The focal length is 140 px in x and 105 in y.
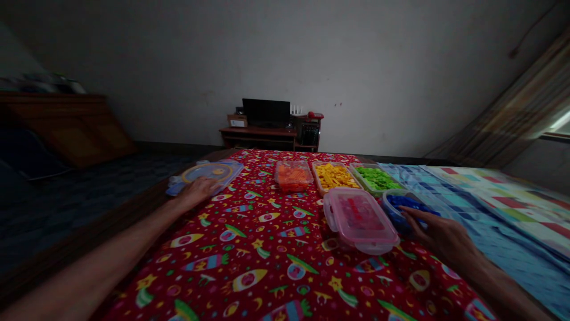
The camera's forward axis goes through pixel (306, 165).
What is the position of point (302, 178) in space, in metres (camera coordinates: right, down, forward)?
(-0.014, 0.062, 0.485)

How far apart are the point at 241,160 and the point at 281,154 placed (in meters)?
0.204

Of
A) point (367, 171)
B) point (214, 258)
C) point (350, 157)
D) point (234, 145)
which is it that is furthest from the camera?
point (234, 145)

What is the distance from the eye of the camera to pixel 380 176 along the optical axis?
564 mm

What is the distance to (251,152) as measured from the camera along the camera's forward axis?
780mm

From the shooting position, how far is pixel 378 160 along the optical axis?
2.197m

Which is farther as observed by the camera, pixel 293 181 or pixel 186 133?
pixel 186 133

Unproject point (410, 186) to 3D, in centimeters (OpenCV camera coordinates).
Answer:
(78.4, 21.4, 105.7)

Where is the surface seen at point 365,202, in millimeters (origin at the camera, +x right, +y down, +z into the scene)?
(153, 131, 364)

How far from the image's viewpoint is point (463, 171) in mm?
1401

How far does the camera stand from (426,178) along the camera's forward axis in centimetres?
120.8

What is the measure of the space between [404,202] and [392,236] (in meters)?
0.152

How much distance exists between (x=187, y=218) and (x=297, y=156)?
1.789 feet

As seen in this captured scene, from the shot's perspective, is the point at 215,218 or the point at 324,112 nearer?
the point at 215,218

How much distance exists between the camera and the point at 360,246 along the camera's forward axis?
26.0cm

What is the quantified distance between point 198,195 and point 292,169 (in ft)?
0.945

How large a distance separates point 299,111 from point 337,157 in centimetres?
117.4

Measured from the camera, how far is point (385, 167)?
49.94 inches

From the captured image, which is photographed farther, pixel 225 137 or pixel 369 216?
pixel 225 137

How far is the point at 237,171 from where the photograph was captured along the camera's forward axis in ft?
1.752

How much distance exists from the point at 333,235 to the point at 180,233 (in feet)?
1.148

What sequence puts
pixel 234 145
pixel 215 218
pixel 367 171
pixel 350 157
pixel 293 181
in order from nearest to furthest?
pixel 215 218
pixel 293 181
pixel 367 171
pixel 350 157
pixel 234 145

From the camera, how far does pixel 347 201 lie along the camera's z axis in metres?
0.360
